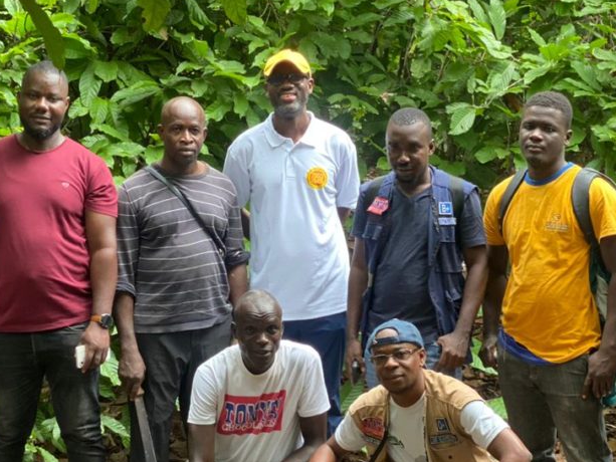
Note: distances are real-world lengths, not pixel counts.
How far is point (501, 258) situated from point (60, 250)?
1953 millimetres

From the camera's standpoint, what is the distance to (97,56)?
606 cm

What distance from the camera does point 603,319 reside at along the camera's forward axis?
4497 mm

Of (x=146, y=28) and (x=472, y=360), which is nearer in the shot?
(x=146, y=28)

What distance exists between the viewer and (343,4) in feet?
20.1

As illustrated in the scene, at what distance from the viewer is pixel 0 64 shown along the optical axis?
5989 millimetres

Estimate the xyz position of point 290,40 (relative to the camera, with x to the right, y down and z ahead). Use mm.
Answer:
(-95, -1053, 6049)

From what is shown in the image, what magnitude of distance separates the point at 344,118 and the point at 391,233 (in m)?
1.66

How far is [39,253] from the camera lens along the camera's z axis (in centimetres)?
463

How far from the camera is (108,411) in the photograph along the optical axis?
6201mm

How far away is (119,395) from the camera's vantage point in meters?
6.12

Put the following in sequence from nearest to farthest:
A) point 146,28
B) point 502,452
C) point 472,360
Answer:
1. point 146,28
2. point 502,452
3. point 472,360

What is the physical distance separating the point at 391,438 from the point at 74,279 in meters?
1.50

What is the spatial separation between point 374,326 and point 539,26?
8.83ft

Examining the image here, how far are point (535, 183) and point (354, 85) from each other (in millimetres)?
1936

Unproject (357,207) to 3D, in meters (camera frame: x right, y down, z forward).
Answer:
(0.23, -0.11, 5.16)

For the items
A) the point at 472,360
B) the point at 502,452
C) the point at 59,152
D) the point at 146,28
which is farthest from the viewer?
the point at 472,360

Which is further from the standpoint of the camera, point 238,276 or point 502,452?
point 238,276

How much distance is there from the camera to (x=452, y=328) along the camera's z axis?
489 centimetres

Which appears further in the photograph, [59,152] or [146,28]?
[59,152]

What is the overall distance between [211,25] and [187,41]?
13.8 inches

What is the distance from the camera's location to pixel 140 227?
4846mm

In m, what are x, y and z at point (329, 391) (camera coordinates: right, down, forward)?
(0.10, 0.75, 5.16)
